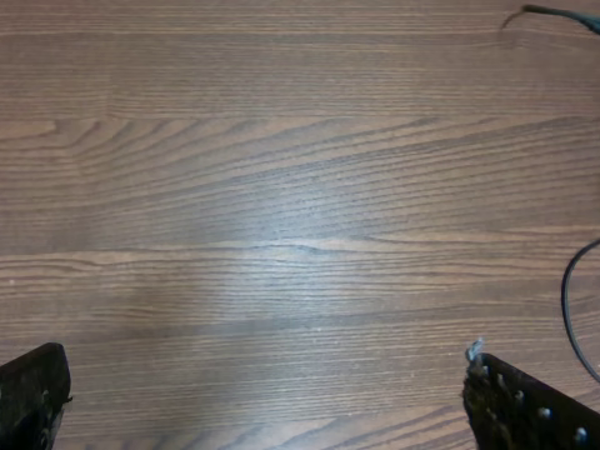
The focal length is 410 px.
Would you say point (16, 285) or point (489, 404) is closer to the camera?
point (489, 404)

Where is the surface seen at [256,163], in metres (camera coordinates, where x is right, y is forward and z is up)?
(-0.042, 0.391, 0.060)

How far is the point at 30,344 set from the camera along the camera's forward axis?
0.33m

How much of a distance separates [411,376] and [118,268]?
0.29 meters

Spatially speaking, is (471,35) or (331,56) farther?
(471,35)

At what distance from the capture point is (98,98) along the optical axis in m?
0.37

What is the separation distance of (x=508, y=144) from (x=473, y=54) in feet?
0.35

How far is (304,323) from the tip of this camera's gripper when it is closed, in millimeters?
287

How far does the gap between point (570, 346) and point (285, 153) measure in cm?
34.4

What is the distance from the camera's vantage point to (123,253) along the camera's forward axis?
0.36 m

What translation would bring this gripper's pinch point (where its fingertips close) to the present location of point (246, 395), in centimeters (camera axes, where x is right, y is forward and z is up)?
(-4.0, 26.3, -11.8)

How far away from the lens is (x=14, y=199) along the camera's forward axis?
0.35 metres

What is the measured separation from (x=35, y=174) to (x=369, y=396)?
367mm

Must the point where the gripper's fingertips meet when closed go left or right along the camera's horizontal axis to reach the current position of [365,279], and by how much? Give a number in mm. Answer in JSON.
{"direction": "right", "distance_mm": 69}

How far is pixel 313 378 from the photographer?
1.216ft

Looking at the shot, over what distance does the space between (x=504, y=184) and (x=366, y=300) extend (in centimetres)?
19.3

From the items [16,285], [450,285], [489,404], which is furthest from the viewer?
[450,285]

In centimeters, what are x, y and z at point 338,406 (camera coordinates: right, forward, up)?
(3.4, 37.1, -16.5)

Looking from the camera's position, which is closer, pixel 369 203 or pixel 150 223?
pixel 150 223

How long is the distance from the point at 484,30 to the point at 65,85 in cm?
44.3

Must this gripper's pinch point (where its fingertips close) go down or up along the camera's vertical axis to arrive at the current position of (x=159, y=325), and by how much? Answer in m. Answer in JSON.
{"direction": "down", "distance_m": 0.055}

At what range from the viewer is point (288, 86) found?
0.41m

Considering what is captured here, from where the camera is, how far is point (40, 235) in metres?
0.34

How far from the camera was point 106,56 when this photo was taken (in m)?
0.38

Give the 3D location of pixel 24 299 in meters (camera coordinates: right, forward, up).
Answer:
(-0.239, 0.335, -0.065)

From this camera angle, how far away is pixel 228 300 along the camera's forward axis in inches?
14.44

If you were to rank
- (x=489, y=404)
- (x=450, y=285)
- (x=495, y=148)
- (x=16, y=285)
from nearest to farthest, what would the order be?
(x=489, y=404) < (x=16, y=285) < (x=450, y=285) < (x=495, y=148)
